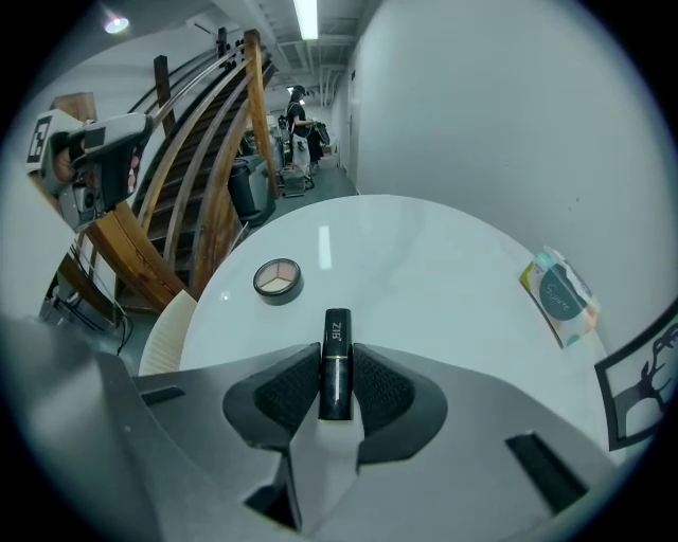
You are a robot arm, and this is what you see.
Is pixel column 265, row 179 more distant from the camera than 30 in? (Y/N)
Y
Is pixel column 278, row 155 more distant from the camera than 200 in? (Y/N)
N
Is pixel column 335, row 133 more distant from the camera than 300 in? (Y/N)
N
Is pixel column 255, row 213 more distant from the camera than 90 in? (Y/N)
N
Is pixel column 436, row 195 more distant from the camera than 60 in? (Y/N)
N
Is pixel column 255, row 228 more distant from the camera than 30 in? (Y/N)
Y
